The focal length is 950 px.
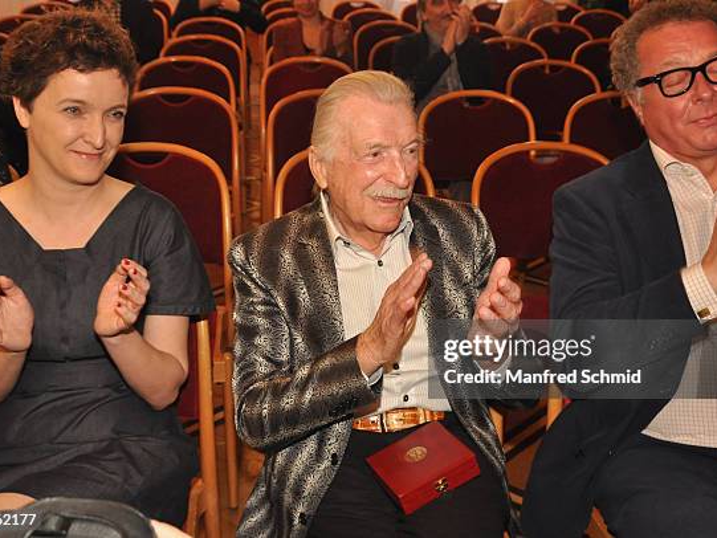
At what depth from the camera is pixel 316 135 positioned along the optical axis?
2078 millimetres

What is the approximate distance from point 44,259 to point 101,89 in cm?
38

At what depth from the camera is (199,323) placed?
2.25 m

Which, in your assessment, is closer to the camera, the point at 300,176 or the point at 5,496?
the point at 5,496

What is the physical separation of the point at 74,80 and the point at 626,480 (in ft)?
4.67

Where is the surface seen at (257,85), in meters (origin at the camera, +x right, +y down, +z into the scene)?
(-1.16, -2.12, 10.99)

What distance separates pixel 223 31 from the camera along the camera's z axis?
7313 millimetres

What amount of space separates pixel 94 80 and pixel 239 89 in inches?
172

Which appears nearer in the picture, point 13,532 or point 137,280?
point 13,532

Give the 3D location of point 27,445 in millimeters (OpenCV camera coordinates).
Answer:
(-698, 373, 2007)

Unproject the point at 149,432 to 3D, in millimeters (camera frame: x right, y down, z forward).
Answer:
(-457, 357, 2080)

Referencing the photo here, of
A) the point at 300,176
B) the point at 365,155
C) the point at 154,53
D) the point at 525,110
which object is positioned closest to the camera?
the point at 365,155

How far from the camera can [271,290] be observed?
203 centimetres

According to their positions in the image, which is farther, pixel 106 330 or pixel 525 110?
pixel 525 110

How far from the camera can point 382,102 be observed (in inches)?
79.1

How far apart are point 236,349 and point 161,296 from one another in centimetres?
21

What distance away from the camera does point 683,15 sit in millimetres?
2163

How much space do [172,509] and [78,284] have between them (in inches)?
20.5

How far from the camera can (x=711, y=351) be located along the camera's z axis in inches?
80.2

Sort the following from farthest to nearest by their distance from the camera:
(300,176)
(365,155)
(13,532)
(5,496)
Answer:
(300,176), (365,155), (5,496), (13,532)

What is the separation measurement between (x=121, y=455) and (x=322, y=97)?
87 centimetres

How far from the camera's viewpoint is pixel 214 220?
2971 millimetres

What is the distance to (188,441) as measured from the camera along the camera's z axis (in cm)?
215
